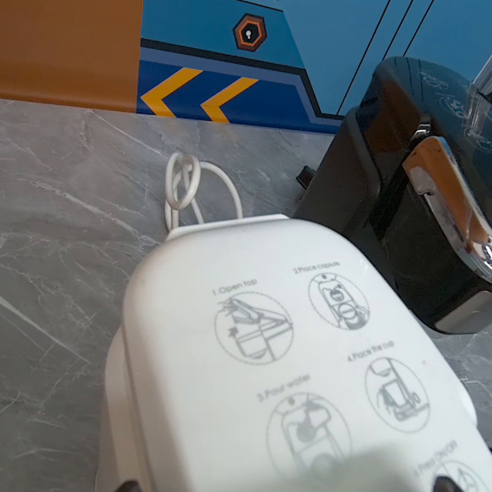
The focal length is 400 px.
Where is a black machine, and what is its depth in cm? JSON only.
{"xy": [432, 185], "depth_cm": 23.3}
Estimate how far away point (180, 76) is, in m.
0.534
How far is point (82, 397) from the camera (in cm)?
30.6
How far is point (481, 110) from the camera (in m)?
0.269
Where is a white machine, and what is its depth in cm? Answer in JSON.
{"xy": [286, 418], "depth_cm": 10.0}
